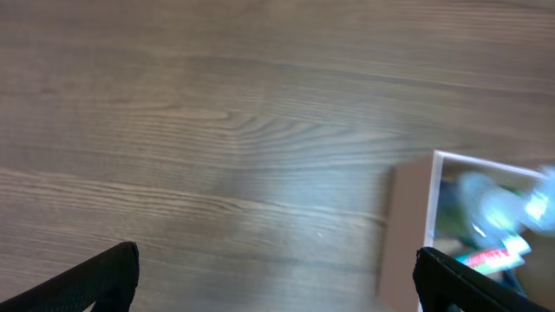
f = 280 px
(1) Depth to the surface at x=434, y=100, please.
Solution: 0.431 meters
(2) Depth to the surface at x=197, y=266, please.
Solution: 0.371 meters
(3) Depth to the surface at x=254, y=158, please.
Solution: 0.402 meters
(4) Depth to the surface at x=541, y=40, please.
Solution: 0.457 meters
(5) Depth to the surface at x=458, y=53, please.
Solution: 0.447 meters
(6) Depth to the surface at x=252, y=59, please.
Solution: 0.430 meters
